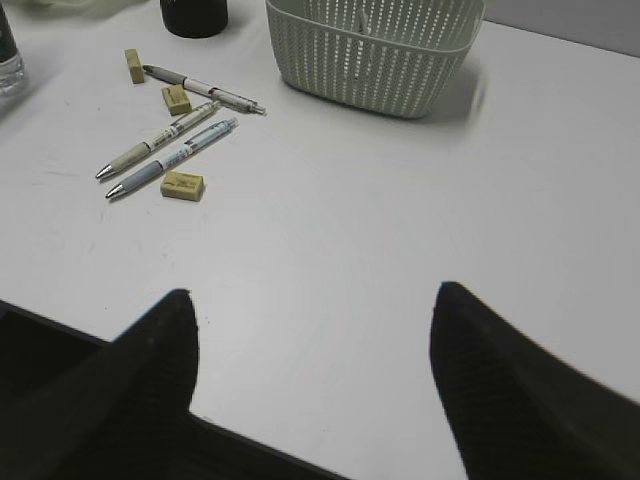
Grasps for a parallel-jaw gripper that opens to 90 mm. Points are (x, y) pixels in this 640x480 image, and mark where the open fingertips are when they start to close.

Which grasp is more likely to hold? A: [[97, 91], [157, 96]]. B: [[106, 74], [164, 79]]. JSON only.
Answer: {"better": "B", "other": "misses"}

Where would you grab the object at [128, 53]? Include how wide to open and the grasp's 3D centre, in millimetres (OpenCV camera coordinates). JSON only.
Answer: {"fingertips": [[119, 74], [152, 68]], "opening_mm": 34, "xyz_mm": [-198, -159, 527]}

